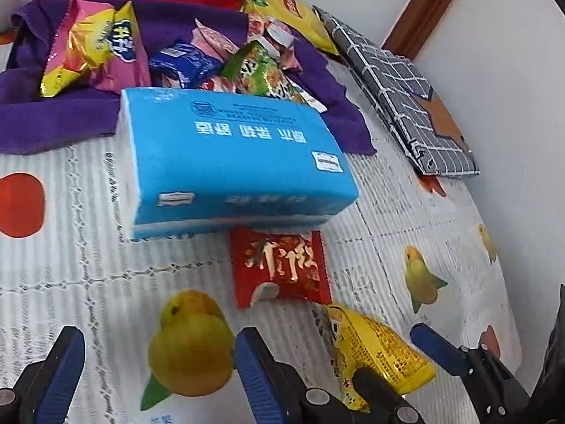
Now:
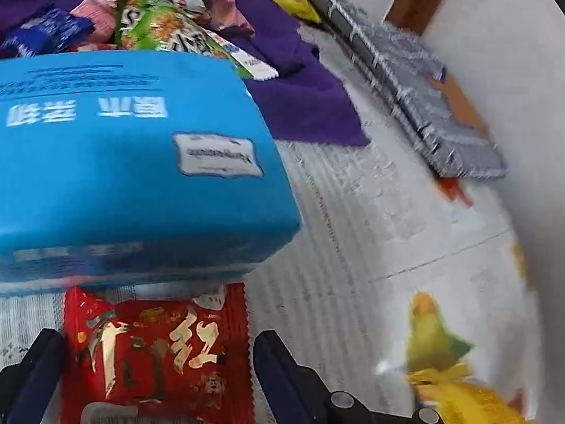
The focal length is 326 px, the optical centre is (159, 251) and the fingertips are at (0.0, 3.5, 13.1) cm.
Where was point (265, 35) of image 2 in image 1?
[311, 75]
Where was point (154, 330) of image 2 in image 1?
[288, 246]
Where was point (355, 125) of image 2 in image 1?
[368, 141]
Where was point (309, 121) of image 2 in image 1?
[344, 139]
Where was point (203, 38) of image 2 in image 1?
[290, 86]
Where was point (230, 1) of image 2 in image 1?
[291, 50]
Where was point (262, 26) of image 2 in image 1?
[309, 68]
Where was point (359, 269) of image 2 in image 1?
[374, 228]
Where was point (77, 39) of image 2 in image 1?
[210, 73]
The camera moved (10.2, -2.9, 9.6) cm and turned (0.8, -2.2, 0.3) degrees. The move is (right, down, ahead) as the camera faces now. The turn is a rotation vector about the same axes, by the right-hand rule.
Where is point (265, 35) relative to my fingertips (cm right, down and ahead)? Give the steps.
In image 1: (311, 75)
Lens distortion: too large to triangulate
Depth by eye: about 21.0 cm
Right of the camera: about 8.6 cm
Down from the camera: about -17.4 cm
From the fingertips = (right, down, depth) - fingertips = (8.6, -17.4, 21.0) - (0.0, 3.5, 13.1) = (8.6, -20.9, 7.9) cm
Would closing now pinch that exact spot? no
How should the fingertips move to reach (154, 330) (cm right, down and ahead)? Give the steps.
In image 1: (288, 246)
Lens distortion: too large to triangulate
Depth by eye: about 10.5 cm
Right of the camera = (x - centre x) * depth / focal length = (154 - 159) * 10.5 / 326 = -0.2 cm
Down from the camera = (y - centre y) * depth / focal length = (330 - 251) * 10.5 / 326 = 2.5 cm
From the fingertips = (right, down, depth) - fingertips = (-0.2, 2.5, 10.5) - (0.0, 3.5, 13.1) = (-0.2, -1.0, -2.6) cm
Would closing now pinch that exact spot? maybe
